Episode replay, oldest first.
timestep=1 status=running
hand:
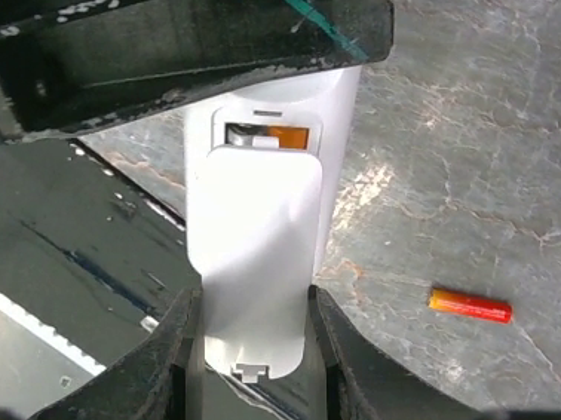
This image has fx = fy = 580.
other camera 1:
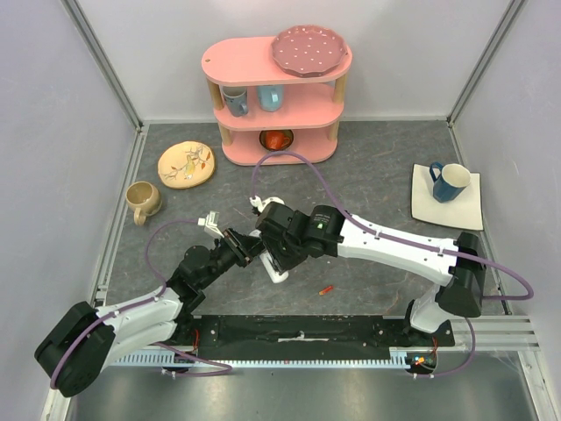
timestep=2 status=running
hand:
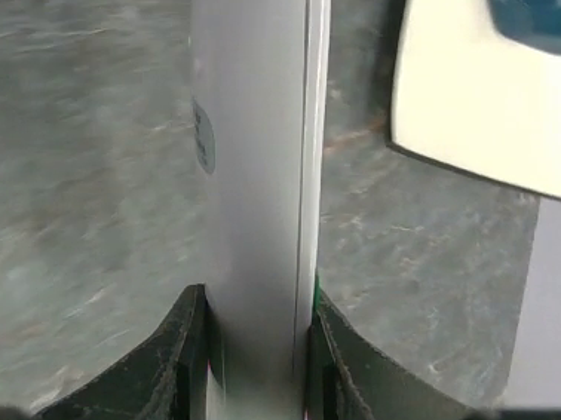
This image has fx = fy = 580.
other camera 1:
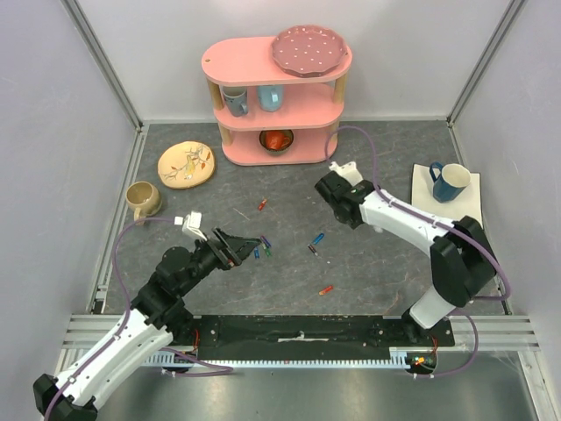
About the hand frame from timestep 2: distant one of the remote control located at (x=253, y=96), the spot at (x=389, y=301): The spot at (x=389, y=301)
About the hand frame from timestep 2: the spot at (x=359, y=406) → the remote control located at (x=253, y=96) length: 5.0 cm
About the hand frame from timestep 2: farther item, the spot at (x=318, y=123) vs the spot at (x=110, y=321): The spot at (x=110, y=321)
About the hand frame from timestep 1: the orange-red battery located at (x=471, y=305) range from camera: 30.6 cm
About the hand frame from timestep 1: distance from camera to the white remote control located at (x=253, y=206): 13.3 cm
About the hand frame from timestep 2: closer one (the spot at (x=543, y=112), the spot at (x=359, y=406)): The spot at (x=359, y=406)
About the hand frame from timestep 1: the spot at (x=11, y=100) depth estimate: 11.2 cm
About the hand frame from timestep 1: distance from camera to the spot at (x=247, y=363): 15.3 cm
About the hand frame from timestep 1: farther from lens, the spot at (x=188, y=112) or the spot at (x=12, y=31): The spot at (x=188, y=112)
